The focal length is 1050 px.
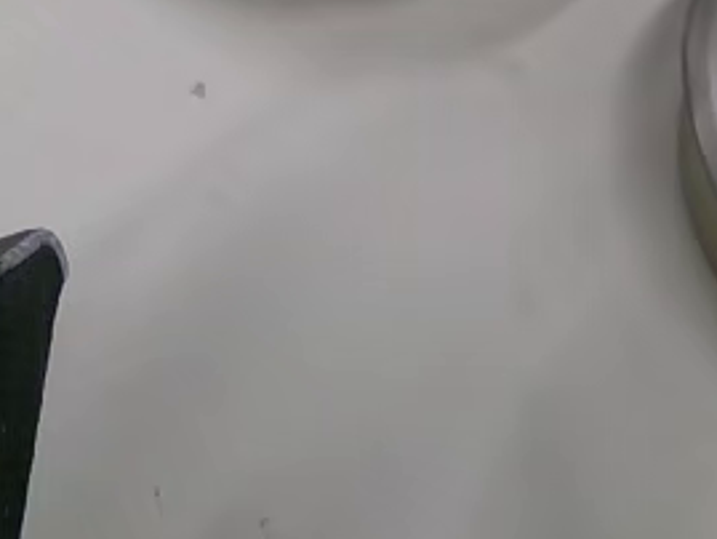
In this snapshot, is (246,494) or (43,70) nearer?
(246,494)

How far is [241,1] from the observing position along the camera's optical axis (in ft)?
0.559

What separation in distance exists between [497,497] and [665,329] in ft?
0.121

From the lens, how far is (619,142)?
0.168 metres

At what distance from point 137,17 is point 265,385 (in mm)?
65

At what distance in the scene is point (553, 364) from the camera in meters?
0.154

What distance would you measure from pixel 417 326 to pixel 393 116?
3.5cm

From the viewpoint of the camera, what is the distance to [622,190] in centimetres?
16.5

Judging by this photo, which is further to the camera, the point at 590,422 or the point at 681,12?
the point at 681,12

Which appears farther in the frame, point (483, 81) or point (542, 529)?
point (483, 81)

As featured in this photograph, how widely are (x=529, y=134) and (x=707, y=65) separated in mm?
30

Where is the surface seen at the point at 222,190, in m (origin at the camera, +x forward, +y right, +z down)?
(0.158, -0.021, -0.012)

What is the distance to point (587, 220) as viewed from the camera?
0.163m

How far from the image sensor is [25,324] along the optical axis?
0.301 ft

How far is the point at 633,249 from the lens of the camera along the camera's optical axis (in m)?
0.162

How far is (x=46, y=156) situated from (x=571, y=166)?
0.269 feet

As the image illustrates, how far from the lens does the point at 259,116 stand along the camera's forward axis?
6.41 inches

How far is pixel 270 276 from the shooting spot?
154 millimetres

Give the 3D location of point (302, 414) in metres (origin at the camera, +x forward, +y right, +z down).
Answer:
(0.147, -0.008, 0.020)

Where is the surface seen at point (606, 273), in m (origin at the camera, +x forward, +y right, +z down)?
(0.160, 0.037, 0.000)
